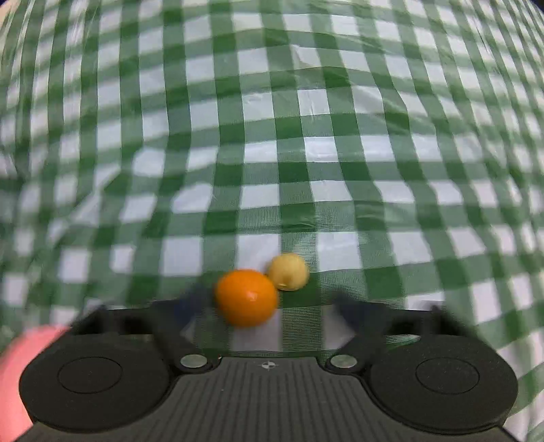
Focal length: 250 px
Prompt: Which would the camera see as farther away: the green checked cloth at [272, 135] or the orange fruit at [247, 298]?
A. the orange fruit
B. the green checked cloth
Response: B. the green checked cloth

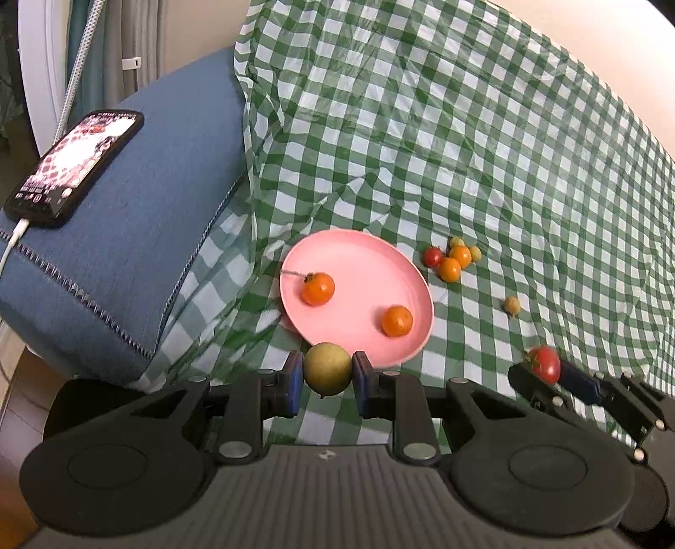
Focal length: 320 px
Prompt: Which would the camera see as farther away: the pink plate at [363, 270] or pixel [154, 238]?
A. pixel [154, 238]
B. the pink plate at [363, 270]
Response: B. the pink plate at [363, 270]

